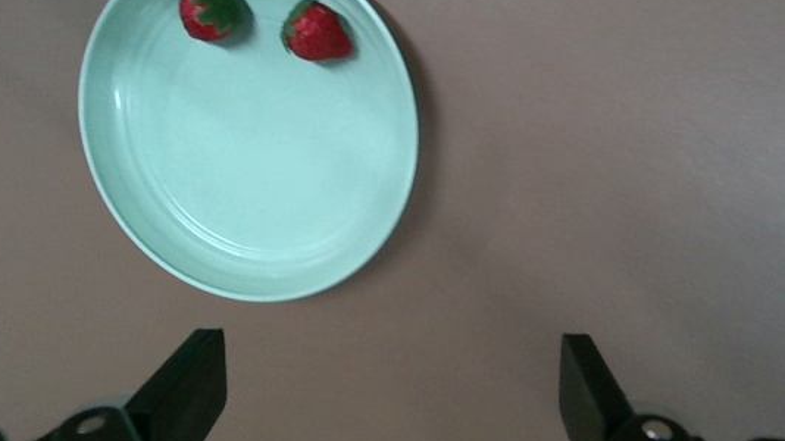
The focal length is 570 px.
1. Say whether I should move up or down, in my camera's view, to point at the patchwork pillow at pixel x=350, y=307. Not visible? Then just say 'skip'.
skip
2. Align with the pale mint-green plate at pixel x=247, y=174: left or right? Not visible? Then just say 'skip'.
It's left for the pale mint-green plate at pixel x=247, y=174.
